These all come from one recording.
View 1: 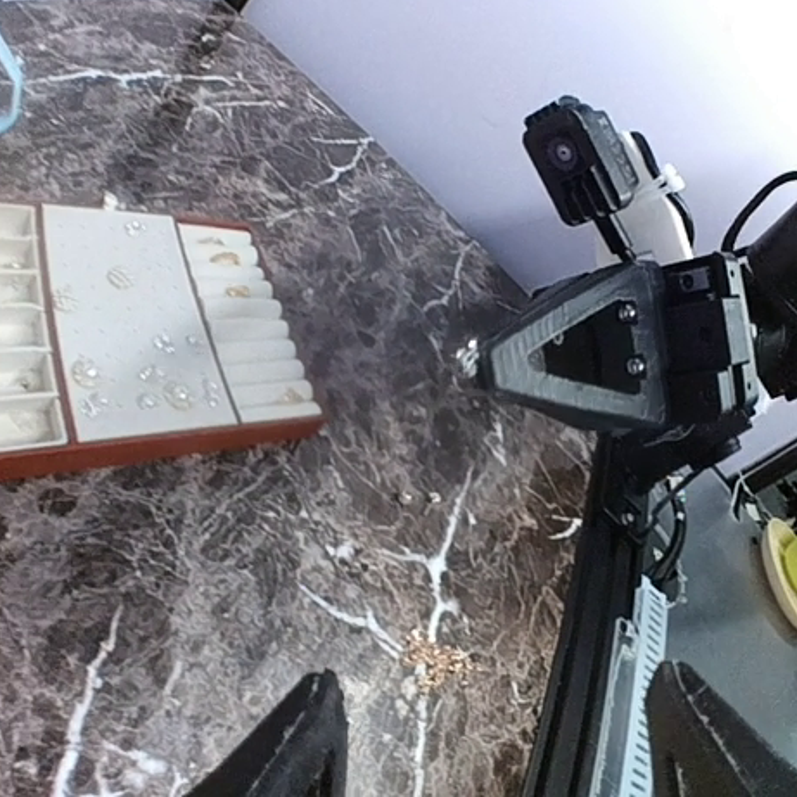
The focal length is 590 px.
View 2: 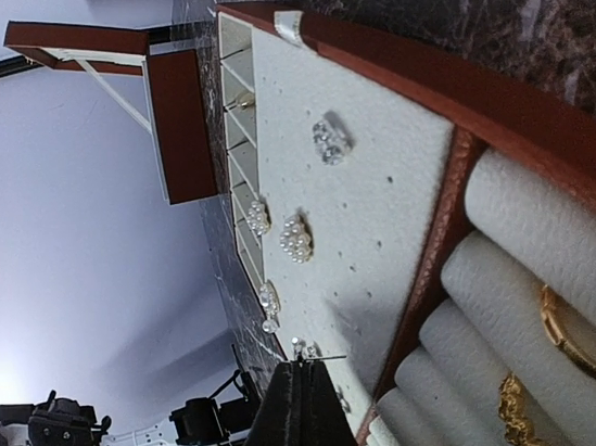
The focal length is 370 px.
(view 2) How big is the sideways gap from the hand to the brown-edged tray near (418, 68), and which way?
1.9 centimetres to the right
